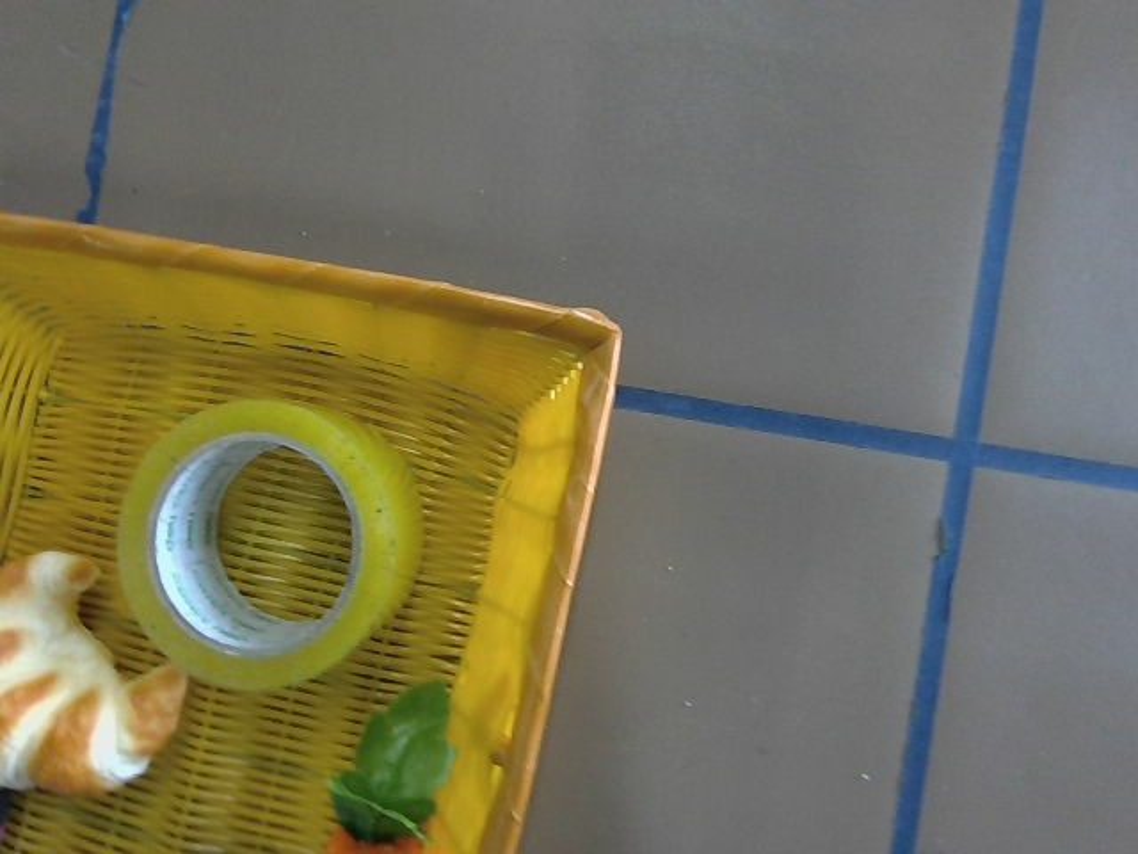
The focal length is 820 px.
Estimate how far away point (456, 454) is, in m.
0.355
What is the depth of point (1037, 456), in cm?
34.7
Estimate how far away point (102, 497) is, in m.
0.364
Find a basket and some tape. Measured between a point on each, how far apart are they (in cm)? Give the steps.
Basket: at (128, 330), depth ≈ 36.2 cm
Tape: at (232, 644), depth ≈ 31.1 cm
Gap in the image plane ≈ 14.2 cm
Depth gap = 36.2 - 31.1 = 5.1 cm
Total distance = sqrt(gap in the image plane^2 + depth gap^2) = sqrt(14.2^2 + 5.1^2) = 15.1 cm
